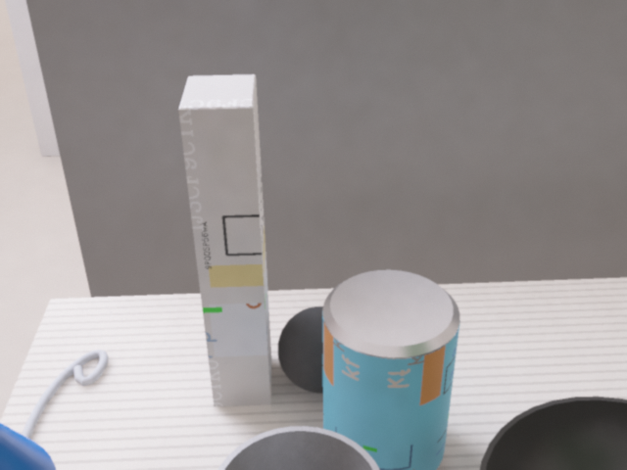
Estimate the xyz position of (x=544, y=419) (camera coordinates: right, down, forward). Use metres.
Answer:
(0.131, 0.105, 0.421)

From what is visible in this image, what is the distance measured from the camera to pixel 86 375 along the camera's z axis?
20.25 inches

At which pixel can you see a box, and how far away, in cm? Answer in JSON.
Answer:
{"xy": [229, 233], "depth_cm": 41.5}

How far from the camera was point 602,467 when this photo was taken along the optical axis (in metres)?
0.42

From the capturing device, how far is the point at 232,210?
40.7cm

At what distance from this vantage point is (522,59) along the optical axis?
0.63 meters

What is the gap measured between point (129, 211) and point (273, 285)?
0.16 metres

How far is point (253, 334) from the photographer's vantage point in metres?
0.46

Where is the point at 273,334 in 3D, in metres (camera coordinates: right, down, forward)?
(-0.029, 0.074, 0.549)

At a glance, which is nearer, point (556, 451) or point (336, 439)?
point (336, 439)

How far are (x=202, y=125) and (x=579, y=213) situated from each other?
0.47 m

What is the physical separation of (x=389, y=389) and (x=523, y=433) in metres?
0.09

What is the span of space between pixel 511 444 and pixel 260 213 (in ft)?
0.62

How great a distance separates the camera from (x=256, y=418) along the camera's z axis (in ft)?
1.57

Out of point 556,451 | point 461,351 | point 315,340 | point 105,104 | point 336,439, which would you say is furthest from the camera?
point 105,104

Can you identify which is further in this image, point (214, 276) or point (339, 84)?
point (339, 84)

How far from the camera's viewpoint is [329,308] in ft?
1.30

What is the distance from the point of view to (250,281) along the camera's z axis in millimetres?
433
